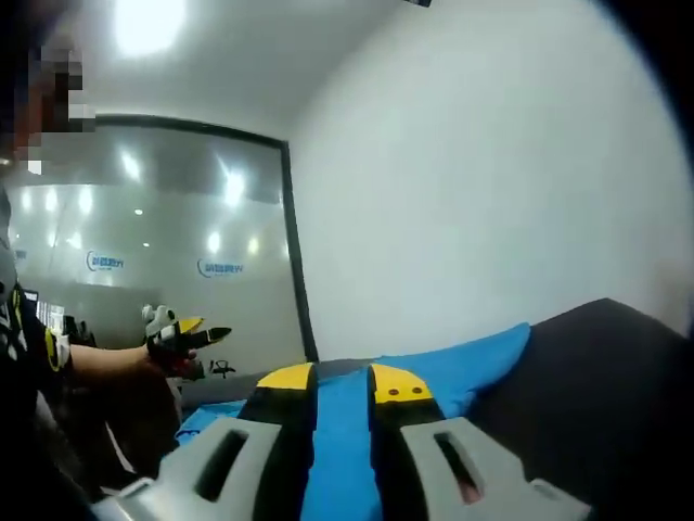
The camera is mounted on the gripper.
**Question:** Point (416, 74) nearer to the lens than point (504, 197)?
**Answer:** No.

**Question:** Point (218, 249) nearer to the lens than point (485, 416)?
**Answer:** No.

**Question:** Point (465, 140) nearer to the lens than point (306, 292)?
**Answer:** Yes.

